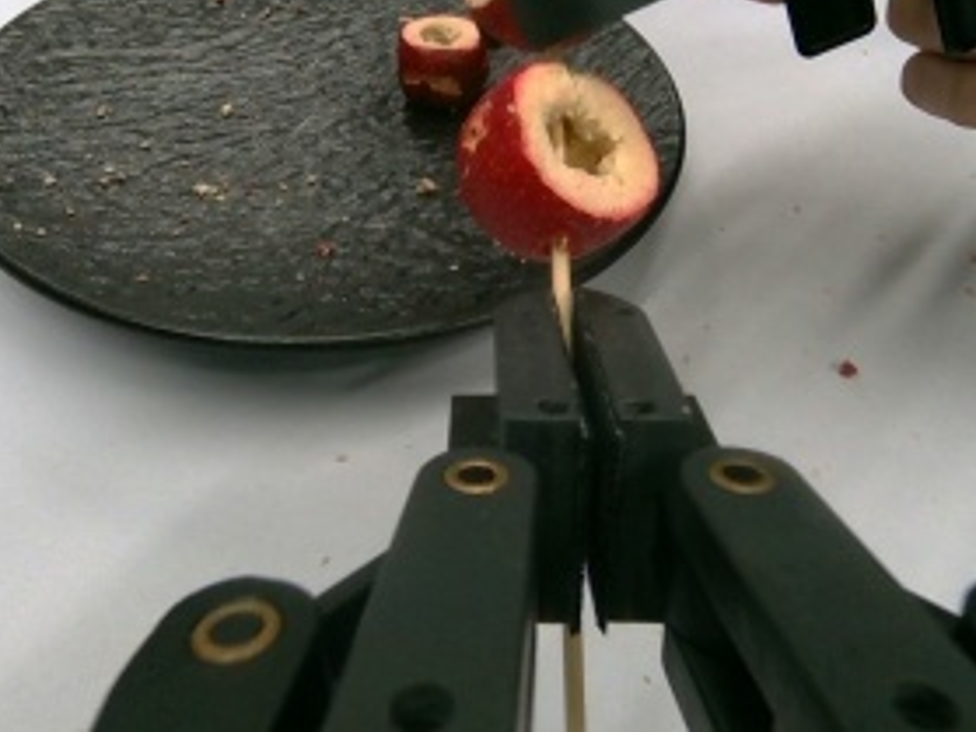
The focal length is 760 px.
Set the gripper width for the red cored fruit located at column 442, row 47: how wide is it, in cm? Tell me briefly.
I'd estimate 2.7 cm.

